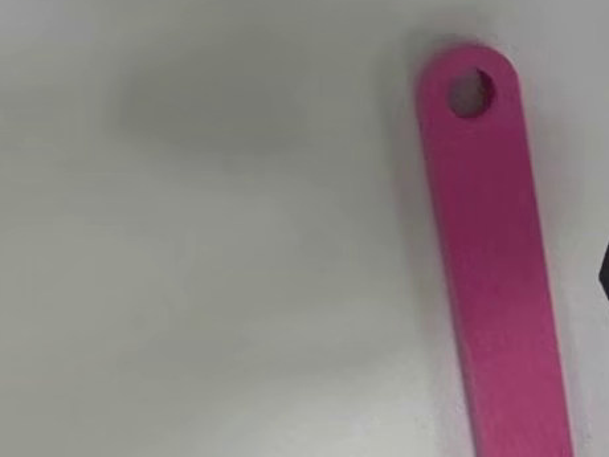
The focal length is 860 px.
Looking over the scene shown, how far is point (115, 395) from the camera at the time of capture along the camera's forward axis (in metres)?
0.170

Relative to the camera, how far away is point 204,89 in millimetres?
160

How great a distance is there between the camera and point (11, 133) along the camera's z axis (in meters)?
0.158

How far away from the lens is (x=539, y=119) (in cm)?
16.9

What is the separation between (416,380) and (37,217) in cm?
8.3

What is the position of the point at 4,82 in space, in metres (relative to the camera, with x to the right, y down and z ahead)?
(-0.056, -0.027, 0.156)

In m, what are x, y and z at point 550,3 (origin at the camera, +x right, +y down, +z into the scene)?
(0.044, -0.041, 0.165)

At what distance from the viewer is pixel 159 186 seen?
0.163m

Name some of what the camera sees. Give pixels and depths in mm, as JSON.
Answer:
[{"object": "single pink straight plastic strip", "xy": [507, 343], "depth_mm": 170}]

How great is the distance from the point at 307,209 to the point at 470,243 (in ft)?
0.103

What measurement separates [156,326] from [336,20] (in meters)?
0.068

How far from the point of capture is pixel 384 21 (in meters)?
0.162

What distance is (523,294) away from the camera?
169 millimetres

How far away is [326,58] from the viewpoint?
0.531ft
